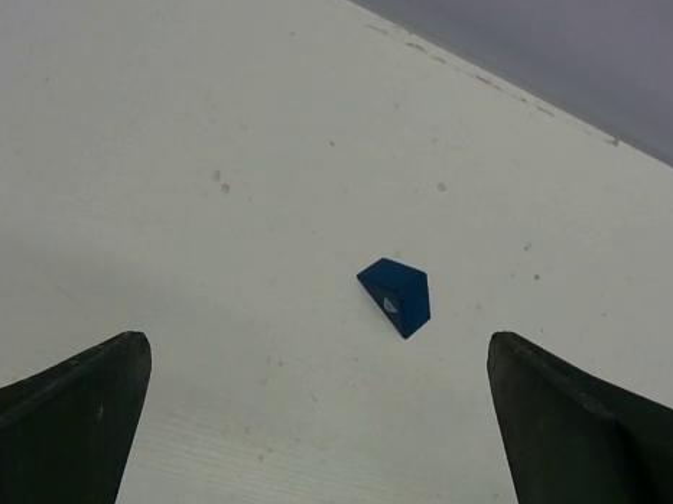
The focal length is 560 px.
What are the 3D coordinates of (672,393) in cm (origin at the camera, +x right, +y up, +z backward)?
(28.6, -12.1, -46.6)

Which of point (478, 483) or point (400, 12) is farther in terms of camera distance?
point (400, 12)

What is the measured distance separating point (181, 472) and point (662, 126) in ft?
1.98

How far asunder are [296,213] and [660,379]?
340 mm

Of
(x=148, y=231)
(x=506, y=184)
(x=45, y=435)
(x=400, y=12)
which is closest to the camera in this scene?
(x=45, y=435)

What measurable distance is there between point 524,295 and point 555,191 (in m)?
0.12

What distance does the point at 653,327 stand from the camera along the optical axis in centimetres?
49.2

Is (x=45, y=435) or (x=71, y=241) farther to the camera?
(x=71, y=241)

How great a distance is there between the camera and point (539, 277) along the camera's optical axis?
0.47 meters

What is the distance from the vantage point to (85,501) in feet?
0.37

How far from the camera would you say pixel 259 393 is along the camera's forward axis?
338 mm

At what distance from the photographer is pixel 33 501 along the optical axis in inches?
3.69

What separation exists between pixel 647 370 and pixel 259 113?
0.38 m

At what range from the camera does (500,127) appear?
528 mm

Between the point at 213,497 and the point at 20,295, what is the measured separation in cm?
15.5

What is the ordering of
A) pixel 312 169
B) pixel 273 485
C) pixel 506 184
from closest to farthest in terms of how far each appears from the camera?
pixel 273 485 → pixel 312 169 → pixel 506 184

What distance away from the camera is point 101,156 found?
0.37m

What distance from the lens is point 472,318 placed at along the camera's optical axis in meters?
0.42

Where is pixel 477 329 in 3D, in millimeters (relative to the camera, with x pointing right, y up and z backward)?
(106, -59, -419)

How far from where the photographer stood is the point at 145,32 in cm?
42.4

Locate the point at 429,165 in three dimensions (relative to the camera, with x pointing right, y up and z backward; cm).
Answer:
(7.8, 7.2, -47.4)

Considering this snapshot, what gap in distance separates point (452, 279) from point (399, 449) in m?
0.14

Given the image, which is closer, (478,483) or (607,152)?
(478,483)
